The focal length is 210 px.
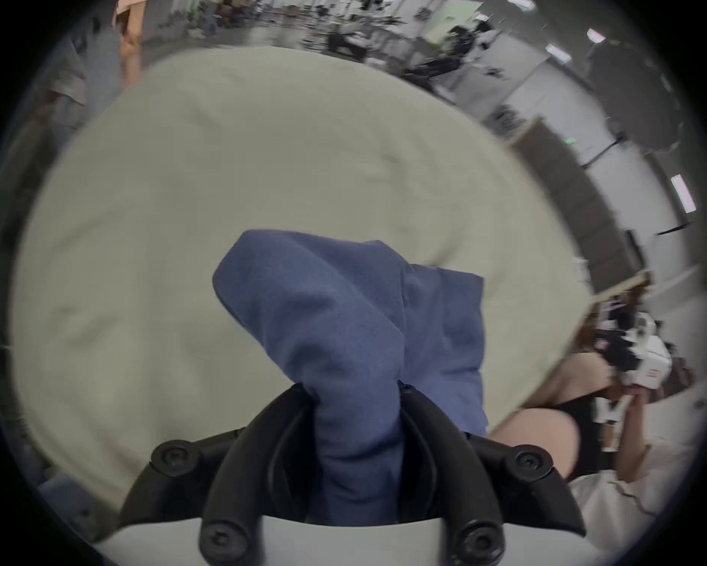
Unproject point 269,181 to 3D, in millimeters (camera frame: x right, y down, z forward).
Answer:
(-84, -102, 190)

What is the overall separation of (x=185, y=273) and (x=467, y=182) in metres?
0.487

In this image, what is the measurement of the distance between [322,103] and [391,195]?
0.785 feet

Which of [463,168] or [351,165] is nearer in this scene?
[351,165]

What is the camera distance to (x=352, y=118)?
303mm

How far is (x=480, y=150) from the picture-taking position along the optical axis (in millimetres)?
584

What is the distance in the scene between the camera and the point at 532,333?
0.285 m

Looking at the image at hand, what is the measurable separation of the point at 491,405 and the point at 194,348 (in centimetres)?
31.0

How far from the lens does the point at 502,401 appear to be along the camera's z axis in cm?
20.9

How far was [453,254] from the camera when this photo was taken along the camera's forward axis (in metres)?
0.257

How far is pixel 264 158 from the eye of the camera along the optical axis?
0.650 ft

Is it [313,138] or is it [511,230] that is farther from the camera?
[511,230]

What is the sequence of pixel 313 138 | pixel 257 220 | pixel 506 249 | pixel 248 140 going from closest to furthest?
pixel 257 220, pixel 248 140, pixel 313 138, pixel 506 249

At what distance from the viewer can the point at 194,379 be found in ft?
0.367

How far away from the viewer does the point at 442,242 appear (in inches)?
10.08

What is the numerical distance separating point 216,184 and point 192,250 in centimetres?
7.4

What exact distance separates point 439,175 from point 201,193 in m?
0.357

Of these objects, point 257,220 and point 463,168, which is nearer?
point 257,220

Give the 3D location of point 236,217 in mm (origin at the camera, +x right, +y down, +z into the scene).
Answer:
(-102, -57, 164)

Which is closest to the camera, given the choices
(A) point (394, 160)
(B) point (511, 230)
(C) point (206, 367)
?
(C) point (206, 367)

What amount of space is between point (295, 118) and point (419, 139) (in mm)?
261

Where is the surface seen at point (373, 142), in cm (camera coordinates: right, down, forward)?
(3.0, -22.1, 29.0)

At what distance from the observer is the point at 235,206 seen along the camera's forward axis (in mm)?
167
